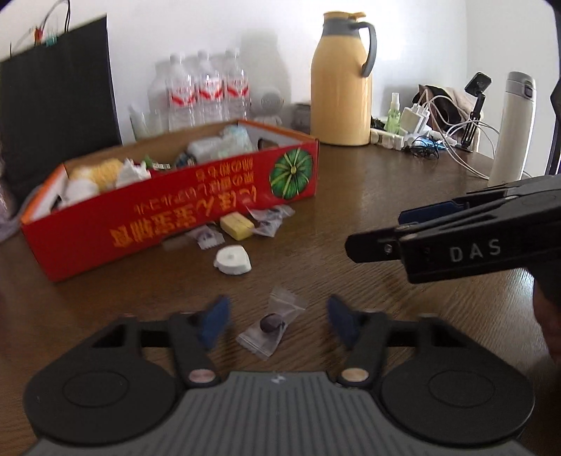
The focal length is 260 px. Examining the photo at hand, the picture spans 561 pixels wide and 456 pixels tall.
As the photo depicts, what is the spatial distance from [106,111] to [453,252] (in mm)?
511

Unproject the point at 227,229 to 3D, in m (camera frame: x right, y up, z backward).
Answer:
(-0.050, 0.005, -0.250)

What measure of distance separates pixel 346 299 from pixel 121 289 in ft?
0.598

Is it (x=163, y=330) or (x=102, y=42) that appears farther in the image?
(x=102, y=42)

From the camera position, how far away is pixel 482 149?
1.076m

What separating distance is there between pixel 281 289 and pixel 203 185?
121mm

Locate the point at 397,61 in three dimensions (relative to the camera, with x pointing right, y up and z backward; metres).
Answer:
(0.443, 0.640, -0.747)

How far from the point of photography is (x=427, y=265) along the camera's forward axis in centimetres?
9.4

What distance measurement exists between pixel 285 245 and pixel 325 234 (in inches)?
1.71

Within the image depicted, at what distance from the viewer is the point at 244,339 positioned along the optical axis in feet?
0.513

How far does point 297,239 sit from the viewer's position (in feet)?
0.813

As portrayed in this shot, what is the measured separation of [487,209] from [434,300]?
0.359 feet

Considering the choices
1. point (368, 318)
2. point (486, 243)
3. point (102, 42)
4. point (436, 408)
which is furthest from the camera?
point (102, 42)

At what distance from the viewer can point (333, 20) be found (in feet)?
1.346

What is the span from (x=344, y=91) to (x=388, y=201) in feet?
0.985

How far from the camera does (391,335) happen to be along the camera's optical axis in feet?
0.274

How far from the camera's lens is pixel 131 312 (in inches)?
6.71

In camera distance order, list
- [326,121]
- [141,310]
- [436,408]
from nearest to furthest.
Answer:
[436,408] → [141,310] → [326,121]

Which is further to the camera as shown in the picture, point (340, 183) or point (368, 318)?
point (340, 183)

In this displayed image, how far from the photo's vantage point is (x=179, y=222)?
24.1cm

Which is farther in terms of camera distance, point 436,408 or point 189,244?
point 189,244

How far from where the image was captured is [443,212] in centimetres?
17.4

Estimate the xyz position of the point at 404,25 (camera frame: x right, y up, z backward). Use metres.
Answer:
(0.483, 0.800, -0.673)
